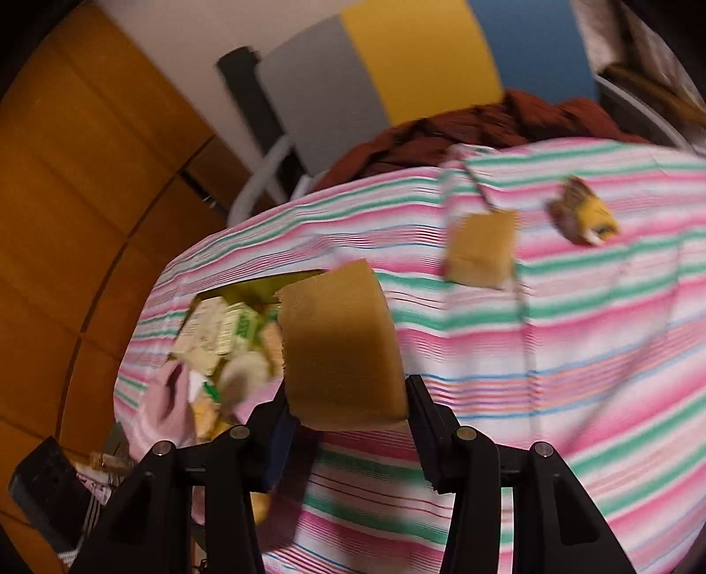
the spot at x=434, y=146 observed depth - 0.48 metres.
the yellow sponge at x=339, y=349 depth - 0.10 metres.
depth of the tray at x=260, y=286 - 0.32 metres.
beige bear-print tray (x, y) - No beige bear-print tray visible.
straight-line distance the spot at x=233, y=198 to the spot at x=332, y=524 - 1.37 metres.
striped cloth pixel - x=573, y=353
